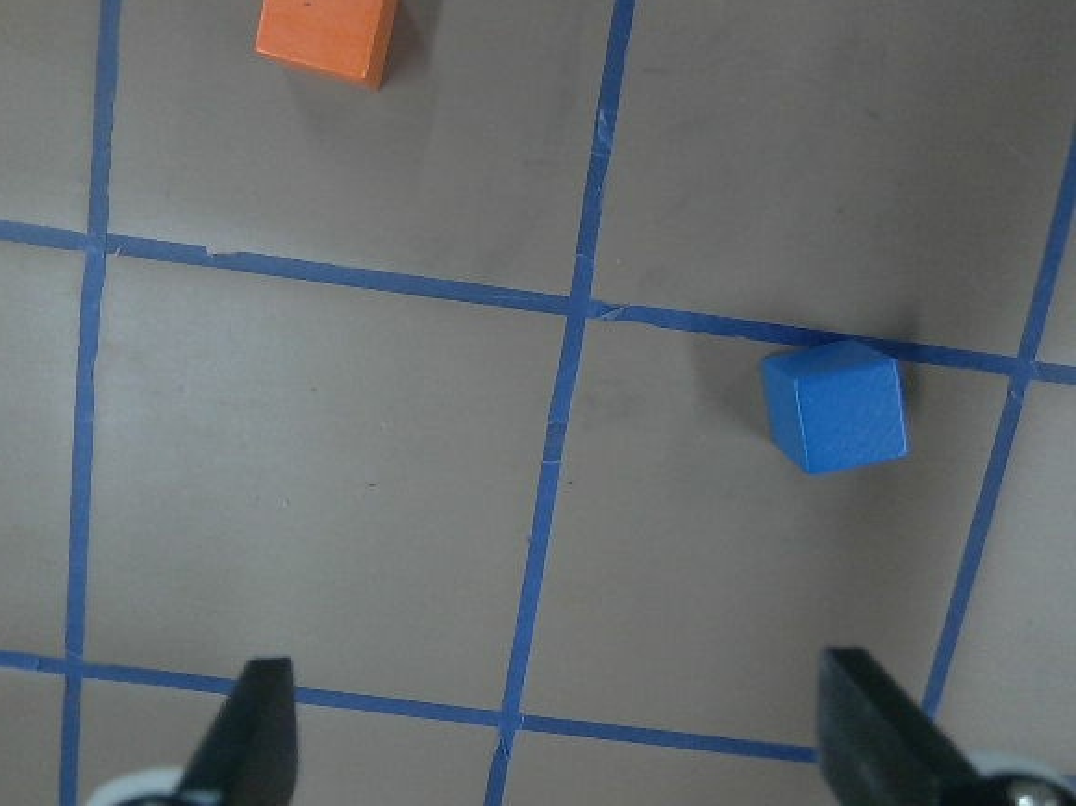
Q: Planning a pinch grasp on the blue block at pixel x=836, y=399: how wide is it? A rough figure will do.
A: approximately 62 mm
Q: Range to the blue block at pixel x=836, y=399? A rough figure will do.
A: approximately 402 mm
